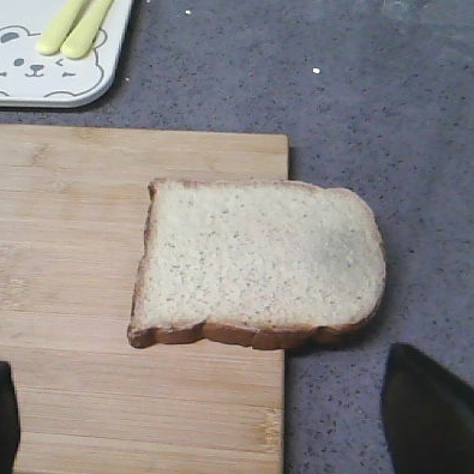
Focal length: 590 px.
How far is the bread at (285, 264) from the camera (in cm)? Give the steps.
Real size ≈ 13.8 cm
Opposite edges: (139, 263), (384, 265)
Apparent size = √((384 - 139)² + (265 - 263)²) = 245 px
Depth = focal length · real size / apparent size = 590 · 13.8 / 245 = 33.2 cm
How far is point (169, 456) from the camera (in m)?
0.290
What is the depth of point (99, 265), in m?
0.362
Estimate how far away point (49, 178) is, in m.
0.405
